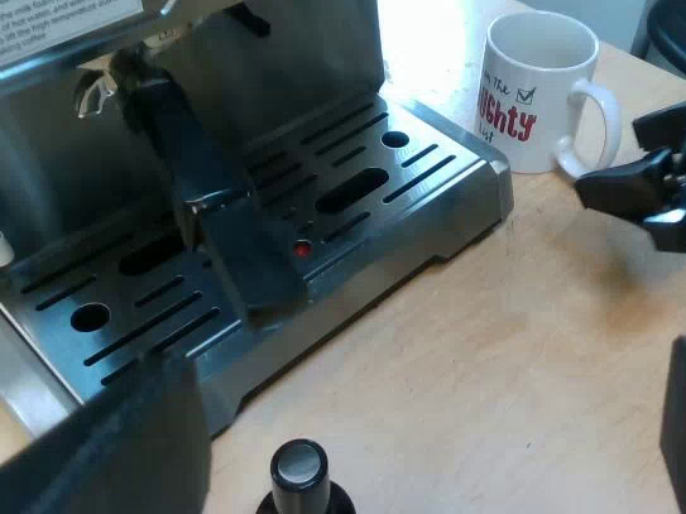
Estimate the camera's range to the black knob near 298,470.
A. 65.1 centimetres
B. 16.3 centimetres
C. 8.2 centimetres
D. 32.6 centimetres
D.
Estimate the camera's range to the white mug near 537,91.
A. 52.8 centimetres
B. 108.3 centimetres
A.
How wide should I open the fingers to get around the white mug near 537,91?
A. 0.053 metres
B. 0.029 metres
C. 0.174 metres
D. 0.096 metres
D.
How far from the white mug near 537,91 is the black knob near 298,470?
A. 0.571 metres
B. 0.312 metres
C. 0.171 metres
B.
